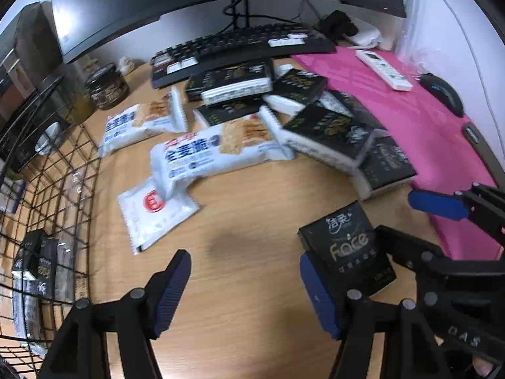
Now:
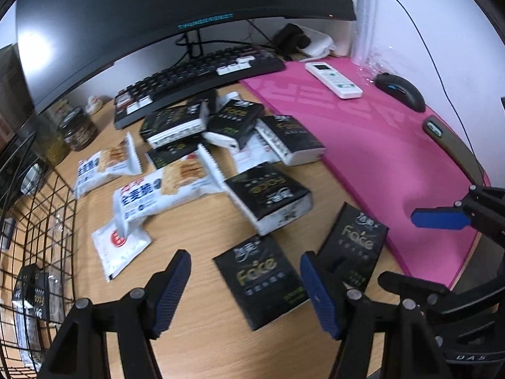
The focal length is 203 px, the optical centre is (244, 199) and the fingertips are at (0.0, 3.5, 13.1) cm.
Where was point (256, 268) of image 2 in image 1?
[349, 242]
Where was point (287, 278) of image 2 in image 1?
[377, 256]
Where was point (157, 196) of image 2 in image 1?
[214, 155]
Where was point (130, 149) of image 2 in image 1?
[175, 104]
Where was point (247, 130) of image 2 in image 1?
[313, 100]
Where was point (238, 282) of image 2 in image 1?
[331, 257]
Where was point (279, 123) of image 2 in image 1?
[345, 99]
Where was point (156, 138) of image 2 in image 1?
[212, 93]
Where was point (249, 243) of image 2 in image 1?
[341, 214]
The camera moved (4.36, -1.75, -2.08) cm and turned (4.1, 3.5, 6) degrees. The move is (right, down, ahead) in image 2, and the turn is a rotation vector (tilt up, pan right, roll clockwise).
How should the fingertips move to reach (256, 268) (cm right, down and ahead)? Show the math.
In image 1: (349, 242)
Lens distortion: too large to triangulate
Estimated depth ≈ 13.6 cm
Right of the camera ≈ 0.8 cm
Down from the camera ≈ 4.8 cm
Offset = (right, down, depth) − fingertips = (0.8, 4.8, 13.6) − (0.0, 3.5, 13.1) = (0.8, 1.3, 0.5) cm
Is that point where the fingertips would close? maybe
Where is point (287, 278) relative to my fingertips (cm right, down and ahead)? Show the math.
In image 1: (377, 256)
Lens distortion: too large to triangulate
Estimated depth ≈ 13.0 cm
Right of the camera ≈ 3.0 cm
Down from the camera ≈ 5.4 cm
Offset = (right, down, depth) − fingertips = (3.0, 5.4, 13.0) − (0.0, 3.5, 13.1) = (3.0, 1.9, -0.1) cm
Is that point where the fingertips would close? no
